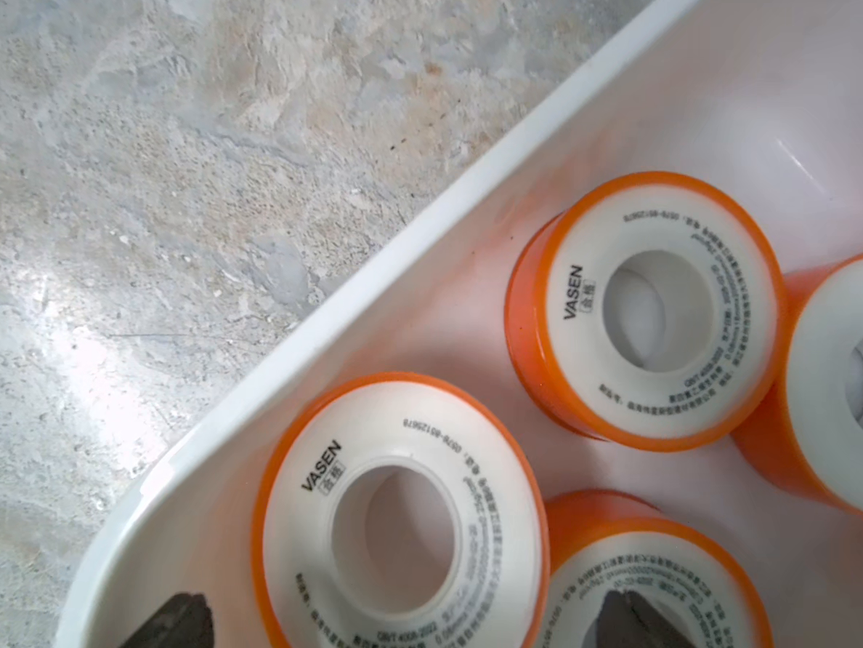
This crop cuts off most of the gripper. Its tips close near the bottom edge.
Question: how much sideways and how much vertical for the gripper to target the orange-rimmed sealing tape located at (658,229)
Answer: right by 2.7in / up by 2.1in

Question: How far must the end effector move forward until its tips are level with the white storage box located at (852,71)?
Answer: about 3.5in

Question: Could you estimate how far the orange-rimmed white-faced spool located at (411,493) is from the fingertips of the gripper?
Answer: about 1.9in

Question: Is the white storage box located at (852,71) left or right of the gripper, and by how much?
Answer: right by 4.8in

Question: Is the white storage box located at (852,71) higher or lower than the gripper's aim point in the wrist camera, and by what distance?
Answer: up by 3.5in

